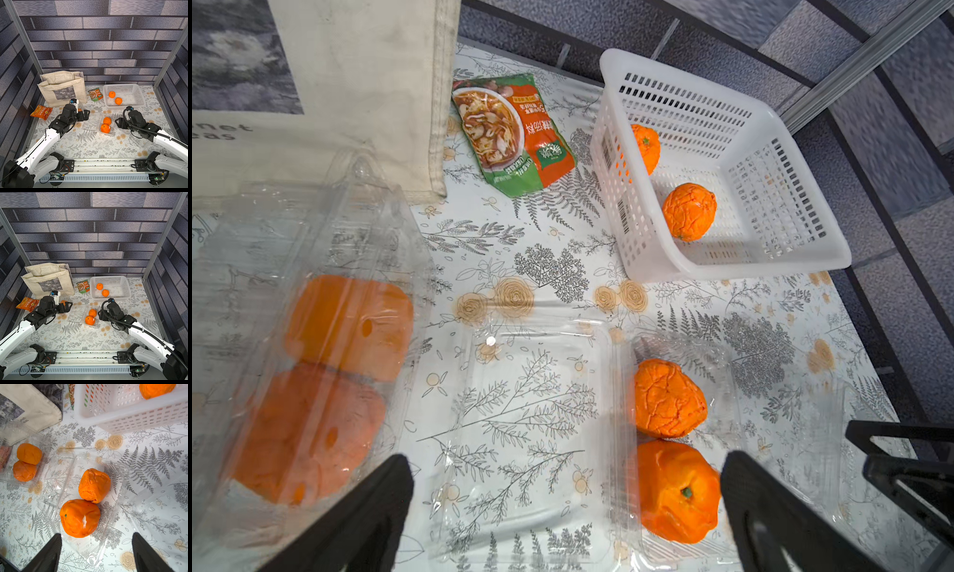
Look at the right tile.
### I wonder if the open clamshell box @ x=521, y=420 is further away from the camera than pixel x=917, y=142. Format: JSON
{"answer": false}

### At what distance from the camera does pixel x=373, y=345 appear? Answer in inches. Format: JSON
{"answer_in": 7.0}

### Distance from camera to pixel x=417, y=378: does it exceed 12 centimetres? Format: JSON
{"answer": true}

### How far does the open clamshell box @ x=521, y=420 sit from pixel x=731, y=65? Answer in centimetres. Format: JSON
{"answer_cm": 65.7}

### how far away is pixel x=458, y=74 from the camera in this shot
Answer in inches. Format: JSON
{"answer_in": 14.9}

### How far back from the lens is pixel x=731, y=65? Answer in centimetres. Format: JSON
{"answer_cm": 58.4}

